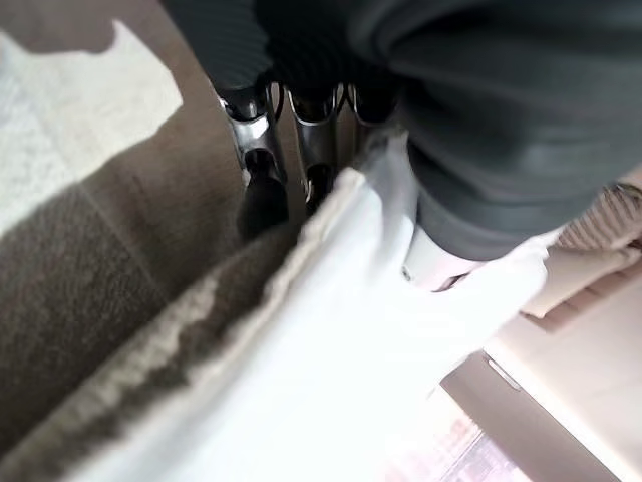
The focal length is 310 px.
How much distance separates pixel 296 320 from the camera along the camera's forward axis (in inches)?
3.59

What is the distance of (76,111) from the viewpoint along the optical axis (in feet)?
0.527

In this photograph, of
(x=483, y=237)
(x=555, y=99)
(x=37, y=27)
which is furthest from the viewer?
(x=37, y=27)

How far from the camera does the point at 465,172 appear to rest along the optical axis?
60mm

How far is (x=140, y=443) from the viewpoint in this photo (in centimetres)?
9.4

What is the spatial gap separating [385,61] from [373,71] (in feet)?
0.037

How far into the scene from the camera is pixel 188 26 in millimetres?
66

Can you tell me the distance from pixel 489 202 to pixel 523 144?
0.015 metres

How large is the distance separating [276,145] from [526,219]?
80mm

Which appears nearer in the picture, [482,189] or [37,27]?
[482,189]

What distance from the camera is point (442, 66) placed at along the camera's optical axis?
0.050 metres

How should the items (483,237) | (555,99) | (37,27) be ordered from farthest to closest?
(37,27) → (483,237) → (555,99)

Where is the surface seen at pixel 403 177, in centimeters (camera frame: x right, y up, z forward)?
(2.0, 2.1, 8.1)

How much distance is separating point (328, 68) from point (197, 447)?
0.341ft

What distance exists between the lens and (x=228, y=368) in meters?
0.090

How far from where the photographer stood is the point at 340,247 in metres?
0.088

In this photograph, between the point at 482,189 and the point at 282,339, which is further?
the point at 282,339

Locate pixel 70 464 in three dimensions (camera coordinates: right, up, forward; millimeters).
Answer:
(-77, -62, 93)

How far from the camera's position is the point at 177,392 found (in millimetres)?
91

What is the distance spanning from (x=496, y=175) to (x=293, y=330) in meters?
0.064

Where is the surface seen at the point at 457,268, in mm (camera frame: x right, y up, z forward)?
(34, -3, 82)

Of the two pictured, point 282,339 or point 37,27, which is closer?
point 282,339
